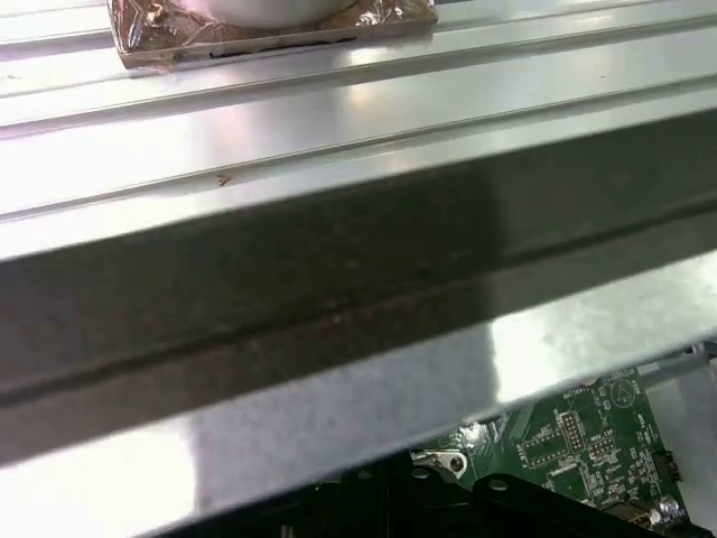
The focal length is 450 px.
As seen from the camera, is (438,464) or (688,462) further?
(688,462)

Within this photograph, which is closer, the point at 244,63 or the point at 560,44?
the point at 244,63

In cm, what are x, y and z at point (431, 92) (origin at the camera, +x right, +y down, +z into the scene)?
(3.9, -9.3, 22.7)

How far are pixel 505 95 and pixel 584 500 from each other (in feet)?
0.65

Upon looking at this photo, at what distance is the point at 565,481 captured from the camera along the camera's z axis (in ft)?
0.61

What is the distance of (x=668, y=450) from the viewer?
21.1 centimetres

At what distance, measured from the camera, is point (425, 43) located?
23.4 cm

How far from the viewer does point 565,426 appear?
19.0 cm

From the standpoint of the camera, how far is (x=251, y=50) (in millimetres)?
216

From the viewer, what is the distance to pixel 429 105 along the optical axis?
0.739 feet

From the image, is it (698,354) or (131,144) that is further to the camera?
(698,354)

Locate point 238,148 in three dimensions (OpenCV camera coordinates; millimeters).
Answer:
(-55, -58, 206)

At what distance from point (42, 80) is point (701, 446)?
35.6 centimetres

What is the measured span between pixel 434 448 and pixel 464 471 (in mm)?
15

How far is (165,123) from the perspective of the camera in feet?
0.67

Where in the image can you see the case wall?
(336, 280)

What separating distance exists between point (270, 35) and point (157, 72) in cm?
5.7

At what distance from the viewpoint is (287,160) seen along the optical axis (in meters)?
0.21
